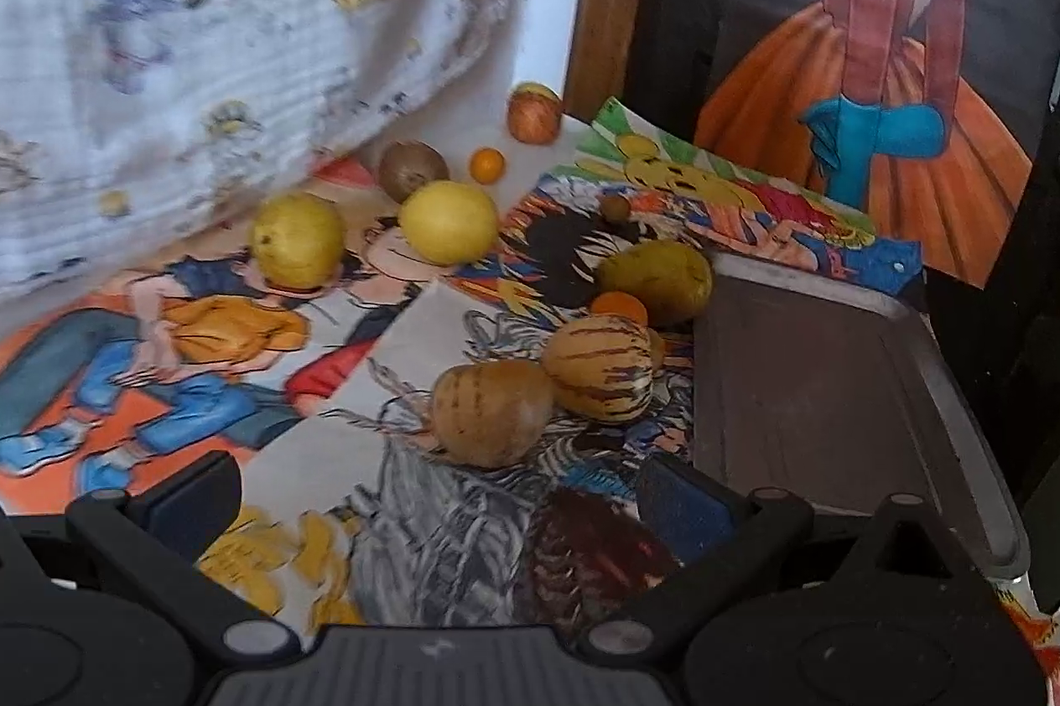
If the striped melon-like fruit at <599, 361> and the brown round fruit at <413, 164> were towed in a line straight toward the camera, would the striped melon-like fruit at <599, 361> be in front?
Answer:
Yes.
Starting your eye at the brown round fruit at <413, 164> in the image and moving it to the striped melon-like fruit at <599, 361>, does your gaze move right or left?
Answer:
Right.
In a depth map where nearer surfaces are rendered brighter, which of the brown round fruit at <413, 164> or the striped melon-like fruit at <599, 361> would appear darker?
Answer:
The brown round fruit.
